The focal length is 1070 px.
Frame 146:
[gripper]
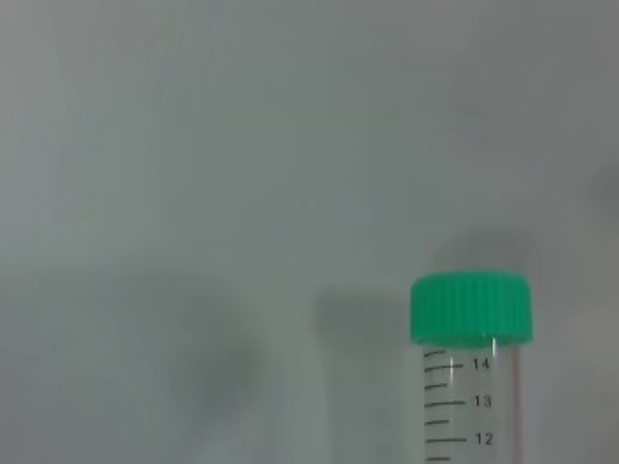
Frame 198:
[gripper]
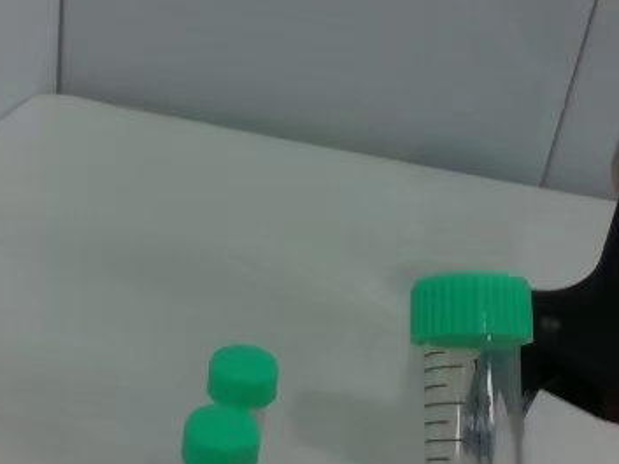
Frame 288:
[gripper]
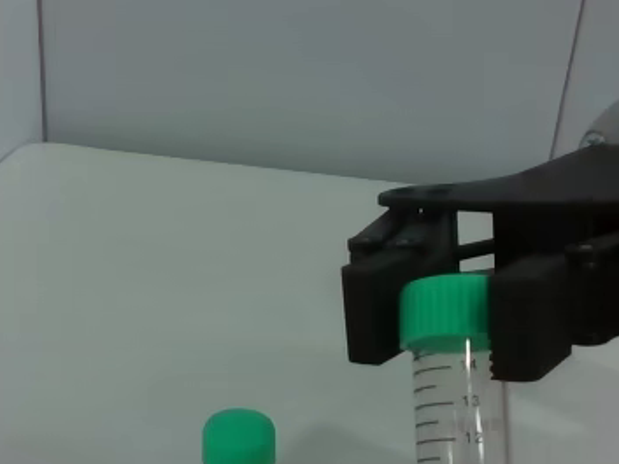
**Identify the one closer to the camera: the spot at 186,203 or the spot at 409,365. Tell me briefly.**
It's the spot at 409,365.

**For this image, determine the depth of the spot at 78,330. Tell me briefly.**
It's about 22.2 inches away.

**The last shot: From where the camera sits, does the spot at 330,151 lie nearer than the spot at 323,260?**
No.

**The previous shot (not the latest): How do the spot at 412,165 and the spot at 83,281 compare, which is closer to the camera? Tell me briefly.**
The closer one is the spot at 83,281.

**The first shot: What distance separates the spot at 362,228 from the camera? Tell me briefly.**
Close to 9.3 inches.

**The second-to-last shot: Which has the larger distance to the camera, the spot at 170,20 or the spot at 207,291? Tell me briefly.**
The spot at 170,20 is further away.

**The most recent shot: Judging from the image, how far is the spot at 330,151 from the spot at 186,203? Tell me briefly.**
roughly 5.3 inches

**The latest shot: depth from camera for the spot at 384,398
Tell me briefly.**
Looks like 21.0 inches.

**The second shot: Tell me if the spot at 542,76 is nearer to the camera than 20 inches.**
No.

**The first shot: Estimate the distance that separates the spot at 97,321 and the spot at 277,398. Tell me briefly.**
Looks like 1.6 inches.

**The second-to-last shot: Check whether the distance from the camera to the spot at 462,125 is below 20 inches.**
No.

